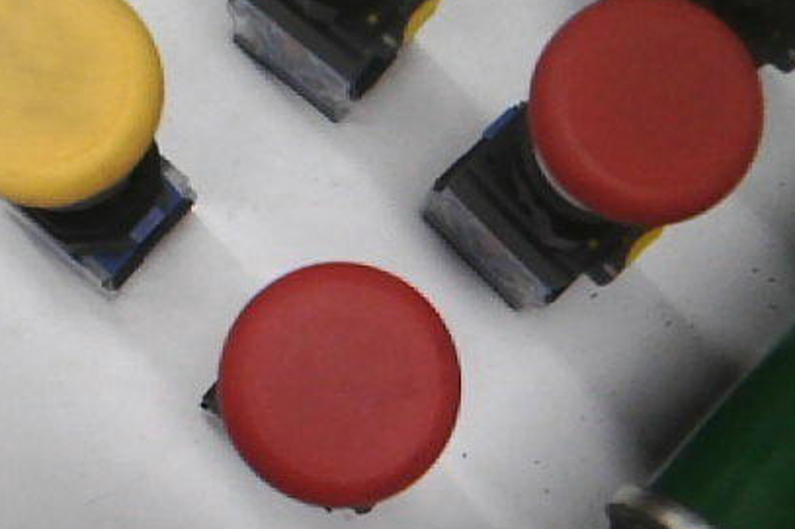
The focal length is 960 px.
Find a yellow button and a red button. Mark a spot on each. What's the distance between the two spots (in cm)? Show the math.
Yellow button: pixel (43, 67), depth ≈ 15.1 cm
Red button: pixel (338, 364), depth ≈ 14.9 cm
Offset across the image ≈ 6.5 cm
Depth offset = 15.1 - 14.9 = 0.2 cm
Distance = √(offset across the image² + depth offset²) = √(6.5² + 0.2²) = 6.5 cm
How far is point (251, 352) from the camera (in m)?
0.148
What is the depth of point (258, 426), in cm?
14.7
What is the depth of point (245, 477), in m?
0.220
